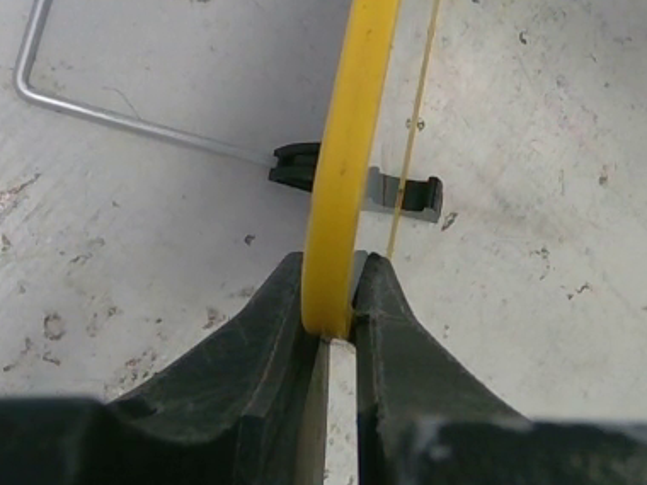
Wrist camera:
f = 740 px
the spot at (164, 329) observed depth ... 272 mm
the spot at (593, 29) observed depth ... 366 mm
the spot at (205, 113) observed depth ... 282 mm
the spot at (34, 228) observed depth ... 257 mm
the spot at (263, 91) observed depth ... 292 mm
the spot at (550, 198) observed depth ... 348 mm
